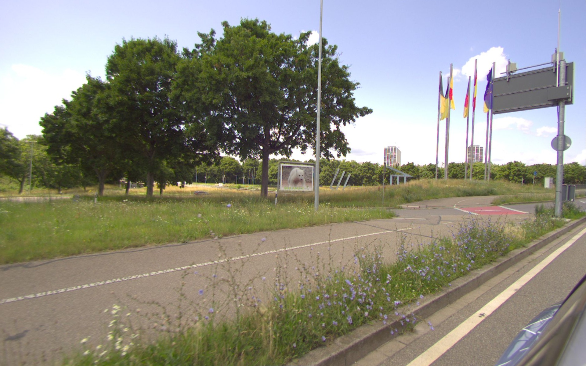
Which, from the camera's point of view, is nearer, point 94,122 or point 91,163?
point 94,122

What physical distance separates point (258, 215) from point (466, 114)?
56407mm

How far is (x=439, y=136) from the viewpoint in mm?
53610

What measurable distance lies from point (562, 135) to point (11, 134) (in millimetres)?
79440

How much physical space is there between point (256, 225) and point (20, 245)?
4.32 m

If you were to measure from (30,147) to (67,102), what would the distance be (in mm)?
50712

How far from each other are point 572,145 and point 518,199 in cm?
1571

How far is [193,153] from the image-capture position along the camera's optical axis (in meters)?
29.9

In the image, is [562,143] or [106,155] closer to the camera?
[562,143]

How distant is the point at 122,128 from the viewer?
22.9 m

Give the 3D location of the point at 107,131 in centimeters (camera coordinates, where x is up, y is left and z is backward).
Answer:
(349, 1370, -2286)

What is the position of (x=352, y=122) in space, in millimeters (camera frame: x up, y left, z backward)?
(3797, -4383, -20835)

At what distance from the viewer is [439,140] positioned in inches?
2109

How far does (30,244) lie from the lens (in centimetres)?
520

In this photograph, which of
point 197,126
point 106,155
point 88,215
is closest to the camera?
point 88,215

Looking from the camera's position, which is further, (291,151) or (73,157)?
(73,157)

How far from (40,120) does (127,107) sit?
39.4ft

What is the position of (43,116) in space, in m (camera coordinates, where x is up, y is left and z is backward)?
(5.69, 23.22, -28.65)

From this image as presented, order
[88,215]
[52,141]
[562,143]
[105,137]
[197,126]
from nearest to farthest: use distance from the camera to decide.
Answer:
[88,215]
[562,143]
[197,126]
[105,137]
[52,141]

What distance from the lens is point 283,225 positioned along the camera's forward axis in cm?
754

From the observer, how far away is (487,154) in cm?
5188

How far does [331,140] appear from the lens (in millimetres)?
22030

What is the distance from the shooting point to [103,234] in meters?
5.81
